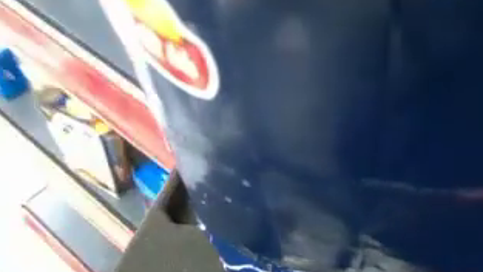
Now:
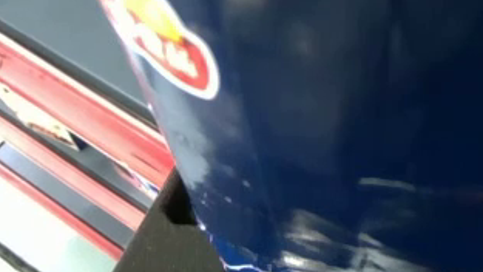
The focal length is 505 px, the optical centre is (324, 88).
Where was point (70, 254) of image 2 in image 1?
out of view
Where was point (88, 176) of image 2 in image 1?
[123, 224]
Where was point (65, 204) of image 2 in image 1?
[85, 260]
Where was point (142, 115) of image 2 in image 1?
hidden
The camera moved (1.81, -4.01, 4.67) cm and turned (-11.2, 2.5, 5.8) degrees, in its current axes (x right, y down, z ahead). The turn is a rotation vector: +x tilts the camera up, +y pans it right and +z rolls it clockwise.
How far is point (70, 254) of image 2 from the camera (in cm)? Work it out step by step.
Same point in image 1: out of view, so can't triangulate
Estimated depth ≈ 114.1 cm
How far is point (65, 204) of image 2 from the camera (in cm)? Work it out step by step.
Same point in image 1: (85, 260)
Lens distortion: small
Without the rotation = (85, 260) rotated by (11.2, -2.5, -5.8) degrees = (84, 181)
Shift in y = 181 - 204 = -23 px
Pixels from centre = 181 - 88 = 93 px
Depth = (focal length * move down - pixels from centre * move ahead) / shift = (505 * (-4.01) - 93 * 4.67) / (-23) = (-2025.05 - 434.31) / (-23) = -2459.36 / (-23) = 106.9 cm
